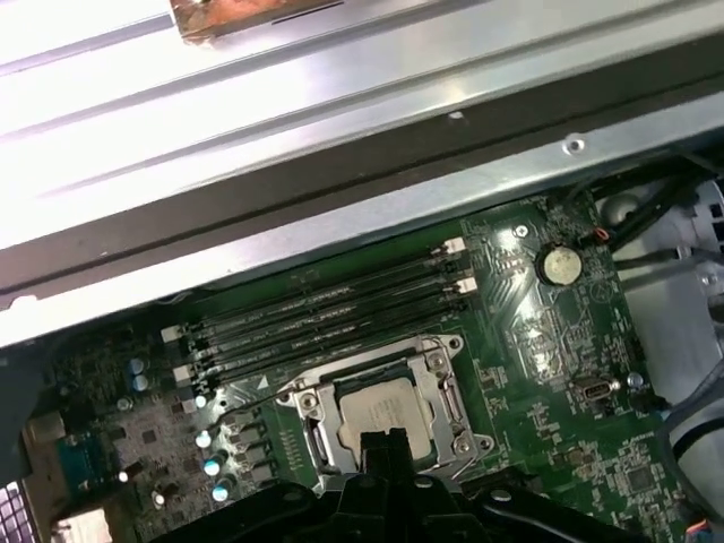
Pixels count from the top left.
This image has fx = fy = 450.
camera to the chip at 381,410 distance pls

It's roughly 22.9 centimetres from the lens.

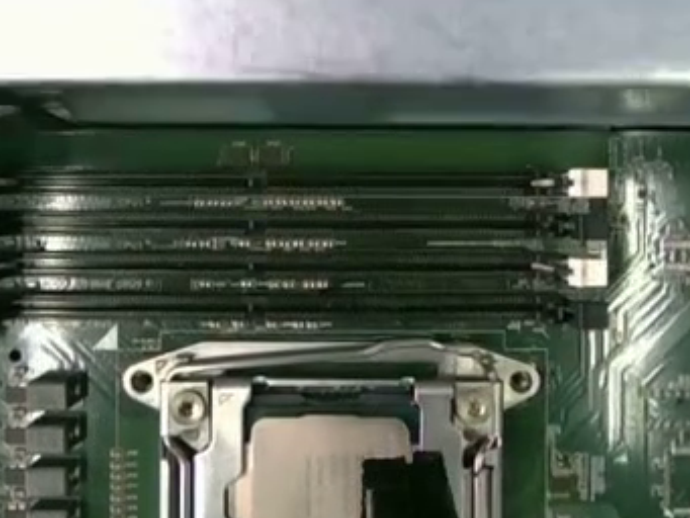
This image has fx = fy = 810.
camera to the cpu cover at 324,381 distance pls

It's roughly 19.7 centimetres from the lens.

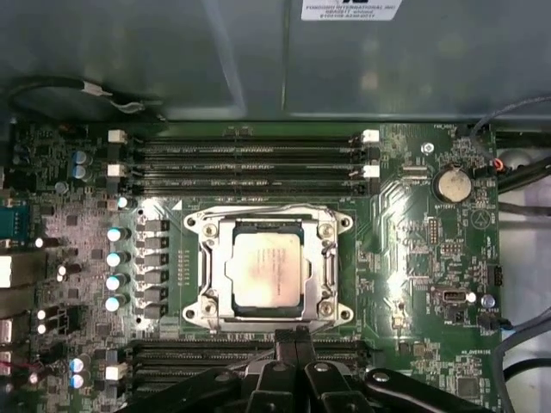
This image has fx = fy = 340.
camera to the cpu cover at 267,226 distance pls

It's roughly 20.6 centimetres from the lens.

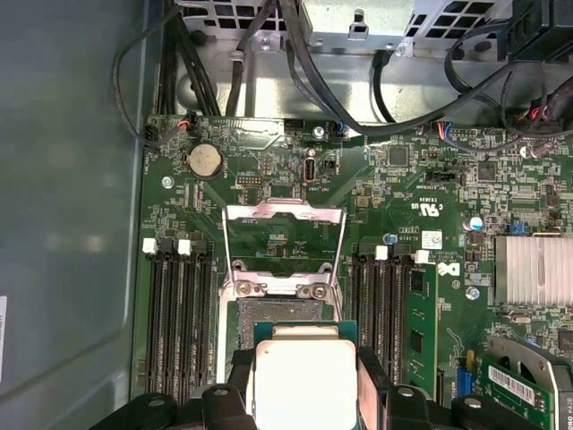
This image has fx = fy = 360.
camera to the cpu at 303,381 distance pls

It's roughly 14.5 centimetres from the lens.

